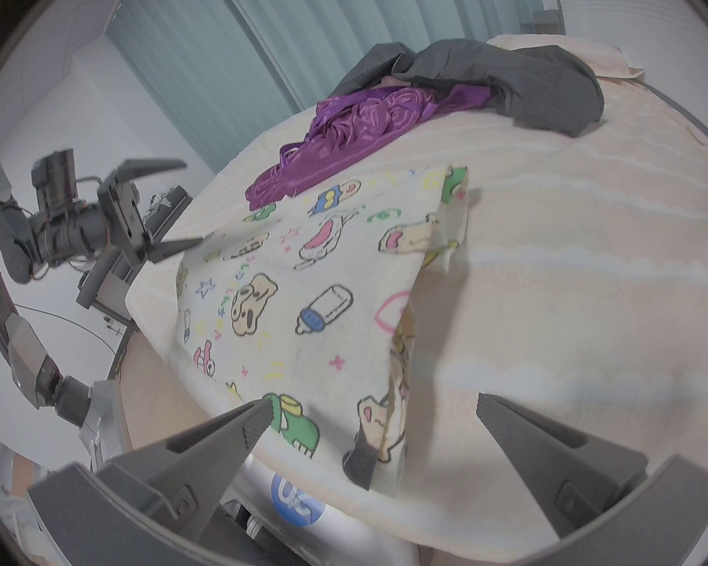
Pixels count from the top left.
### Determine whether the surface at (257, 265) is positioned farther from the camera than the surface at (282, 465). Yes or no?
Yes.

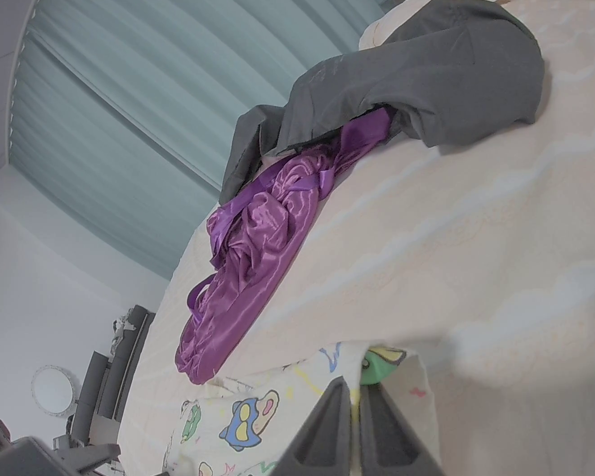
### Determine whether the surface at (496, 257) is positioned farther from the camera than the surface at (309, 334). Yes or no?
No.

